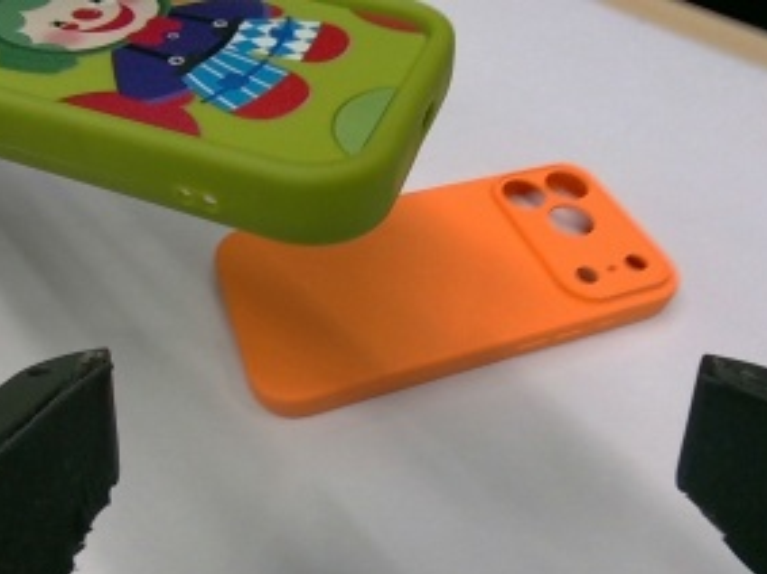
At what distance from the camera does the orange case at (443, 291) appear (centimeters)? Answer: 19.5 centimeters
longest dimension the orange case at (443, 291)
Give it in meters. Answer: 0.149 meters
